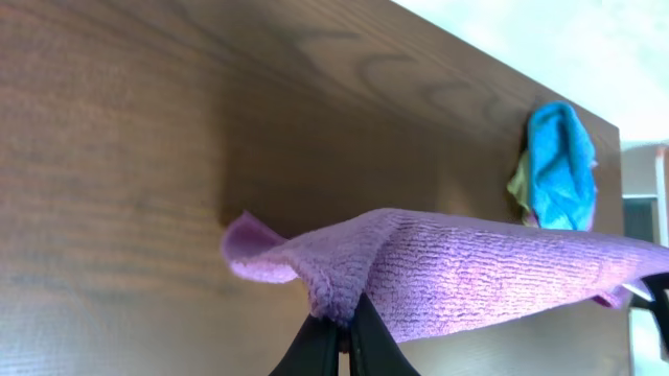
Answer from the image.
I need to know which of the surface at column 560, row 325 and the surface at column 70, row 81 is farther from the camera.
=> the surface at column 560, row 325
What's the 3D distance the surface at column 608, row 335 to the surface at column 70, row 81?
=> 97.5 centimeters
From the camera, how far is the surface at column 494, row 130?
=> 53.3 centimeters
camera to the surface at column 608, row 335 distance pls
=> 70.8 centimeters
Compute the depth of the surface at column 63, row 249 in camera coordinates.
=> 23.4 centimeters
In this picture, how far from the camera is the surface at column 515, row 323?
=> 52.5 centimeters
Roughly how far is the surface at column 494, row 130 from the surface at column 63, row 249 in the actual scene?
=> 54.8 centimeters
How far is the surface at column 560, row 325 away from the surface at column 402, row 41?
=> 56.3 centimeters
